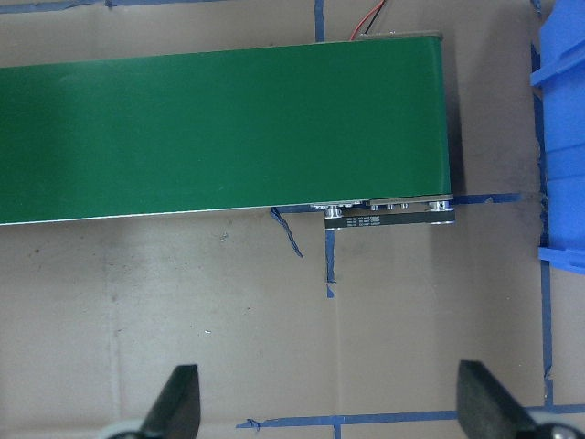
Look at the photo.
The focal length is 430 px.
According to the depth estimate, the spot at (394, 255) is 47 cm from the camera.
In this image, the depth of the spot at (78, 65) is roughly 41 cm.
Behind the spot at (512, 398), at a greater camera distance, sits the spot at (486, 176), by 35 cm.
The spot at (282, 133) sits 40 cm from the camera.
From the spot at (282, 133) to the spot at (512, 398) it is 32 cm.
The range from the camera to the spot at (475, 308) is 47 cm.
